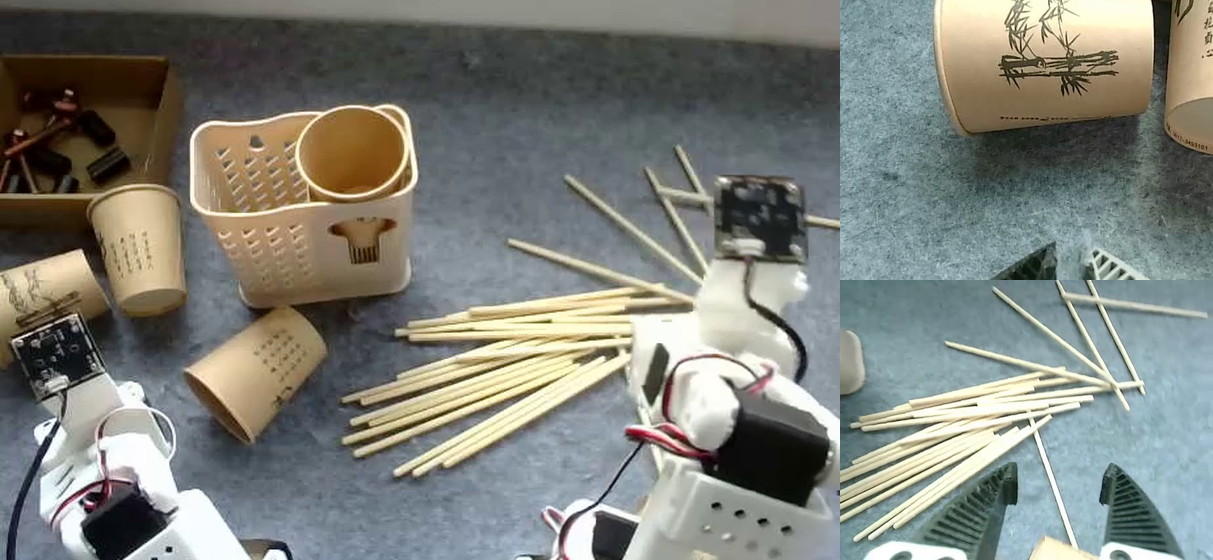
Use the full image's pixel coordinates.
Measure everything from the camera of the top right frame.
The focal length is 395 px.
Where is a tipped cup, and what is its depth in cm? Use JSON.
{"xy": [1046, 57], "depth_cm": 16.1}
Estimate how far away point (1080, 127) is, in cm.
20.8
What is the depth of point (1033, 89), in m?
0.17
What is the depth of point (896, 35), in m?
0.26
